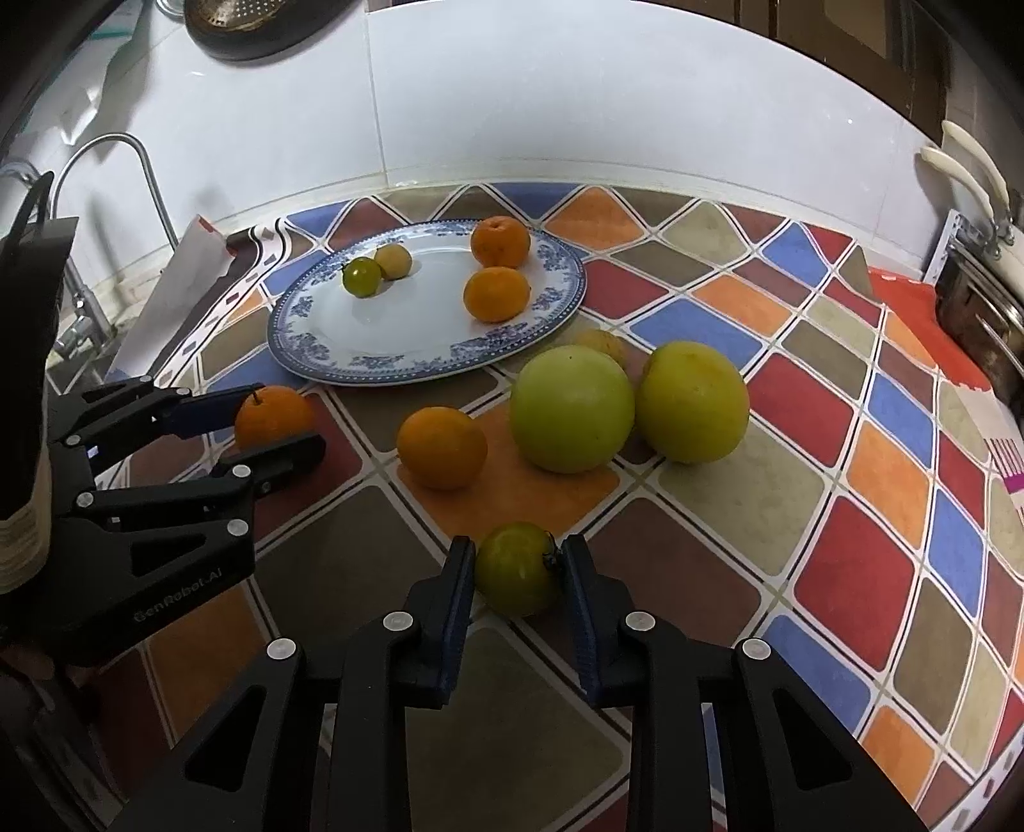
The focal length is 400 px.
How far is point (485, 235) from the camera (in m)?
0.246
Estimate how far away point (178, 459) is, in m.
0.168
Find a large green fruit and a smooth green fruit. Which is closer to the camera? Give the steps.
Large green fruit: pixel (571, 410), depth ≈ 13.6 cm
Smooth green fruit: pixel (519, 570), depth ≈ 10.9 cm
Compare the depths: 10.9 < 13.6
Answer: smooth green fruit
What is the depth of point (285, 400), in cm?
15.2
